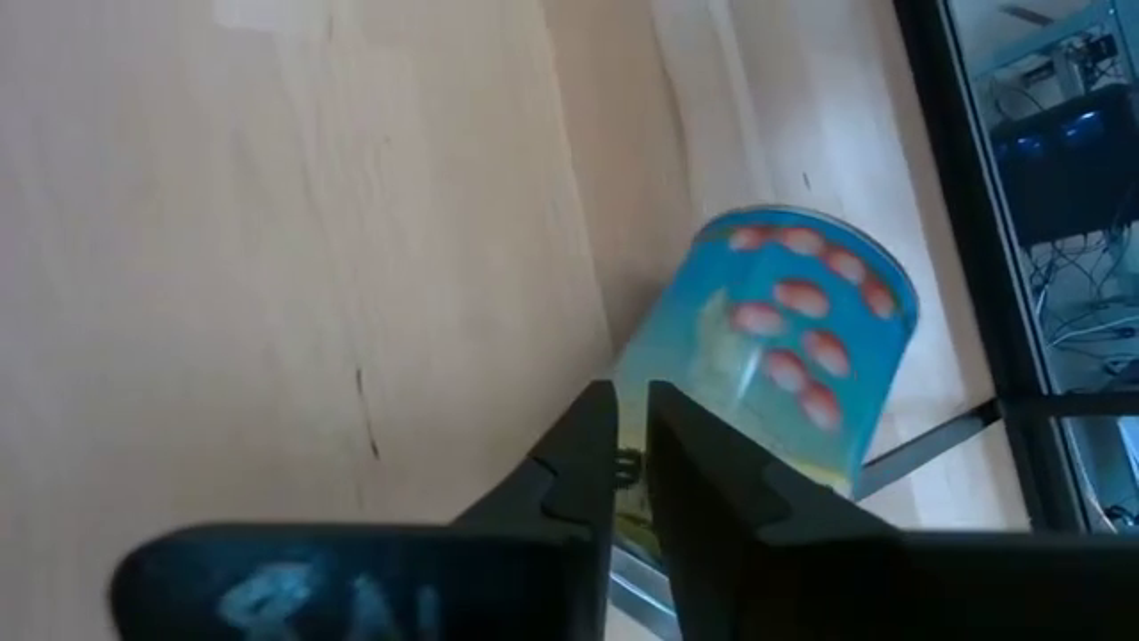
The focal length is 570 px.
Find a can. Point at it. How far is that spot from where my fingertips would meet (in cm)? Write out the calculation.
Where the fingertips would meet: pixel (625, 414), depth ≈ 10.9 cm
Can: pixel (776, 330), depth ≈ 12.3 cm
Ahead = object depth - fingertip depth = 12.3 - 10.9 = 1.4 cm
Right of the fingertips ≈ 3.4 cm
Down from the fingertips ≈ -1.6 cm
Straight-line distance = √(ahead² + right² + down²) = √(1.4² + 3.4² + (-1.6)²) = 4.0 cm
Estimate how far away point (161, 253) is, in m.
0.12
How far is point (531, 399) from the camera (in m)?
0.16
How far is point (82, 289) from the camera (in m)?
0.11
